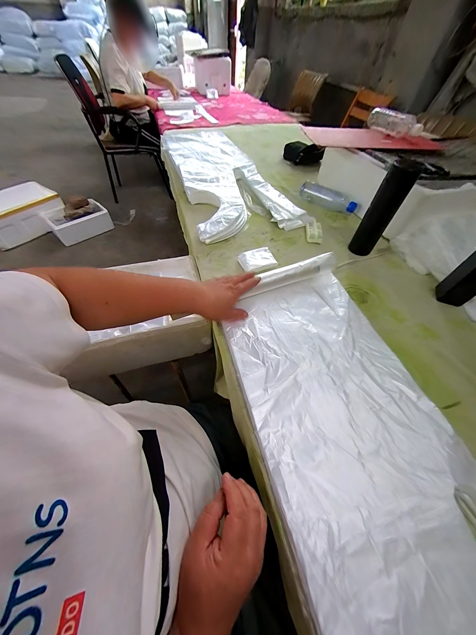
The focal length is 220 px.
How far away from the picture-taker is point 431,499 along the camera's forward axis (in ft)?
0.97

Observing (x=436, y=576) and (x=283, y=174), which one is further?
(x=283, y=174)

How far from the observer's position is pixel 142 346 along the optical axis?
1.767ft

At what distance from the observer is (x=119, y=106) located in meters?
1.62

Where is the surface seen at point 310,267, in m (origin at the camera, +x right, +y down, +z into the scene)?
(0.171, -0.119, 0.520)

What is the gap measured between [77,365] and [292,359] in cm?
50.0

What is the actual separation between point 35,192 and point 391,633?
2.38m

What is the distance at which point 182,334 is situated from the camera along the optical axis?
21.69 inches

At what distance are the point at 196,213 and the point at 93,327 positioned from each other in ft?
1.94

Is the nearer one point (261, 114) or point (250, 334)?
point (250, 334)

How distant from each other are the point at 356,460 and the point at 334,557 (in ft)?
0.38

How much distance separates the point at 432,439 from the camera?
0.34 m

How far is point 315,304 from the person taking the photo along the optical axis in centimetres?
50.2

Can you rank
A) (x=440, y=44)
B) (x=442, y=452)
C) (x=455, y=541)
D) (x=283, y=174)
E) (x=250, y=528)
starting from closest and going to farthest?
(x=250, y=528) → (x=455, y=541) → (x=442, y=452) → (x=283, y=174) → (x=440, y=44)

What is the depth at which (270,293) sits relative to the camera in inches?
20.35

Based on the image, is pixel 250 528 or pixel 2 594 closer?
pixel 2 594

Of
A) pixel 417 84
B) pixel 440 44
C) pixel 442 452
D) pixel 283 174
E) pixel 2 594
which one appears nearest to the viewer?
pixel 2 594

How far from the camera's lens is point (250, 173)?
2.928 ft

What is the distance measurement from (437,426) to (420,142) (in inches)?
36.68

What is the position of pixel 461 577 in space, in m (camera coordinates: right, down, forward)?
(0.261, 0.304, 0.255)

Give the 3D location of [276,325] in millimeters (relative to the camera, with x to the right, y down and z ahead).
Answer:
(82, 18, 466)

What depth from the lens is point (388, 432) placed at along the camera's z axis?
1.152ft

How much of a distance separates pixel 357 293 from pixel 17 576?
635 mm
